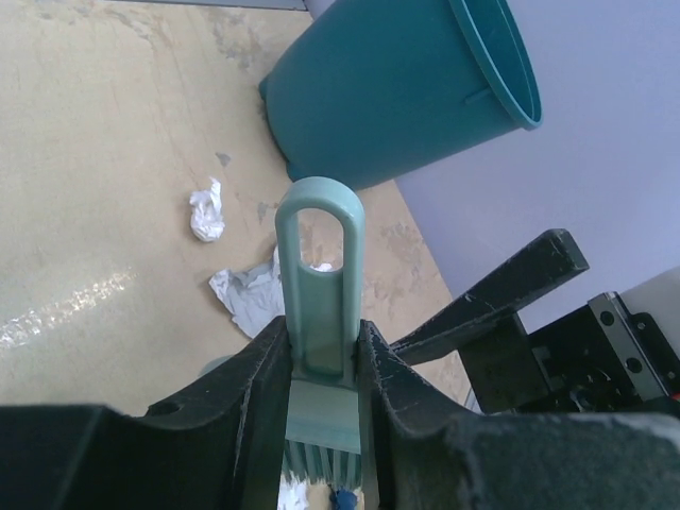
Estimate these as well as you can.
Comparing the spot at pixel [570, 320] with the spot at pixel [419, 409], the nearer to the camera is the spot at pixel [419, 409].
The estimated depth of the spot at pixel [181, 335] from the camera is 0.364 m.
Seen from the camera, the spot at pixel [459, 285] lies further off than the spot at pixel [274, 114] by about 0.322 m.
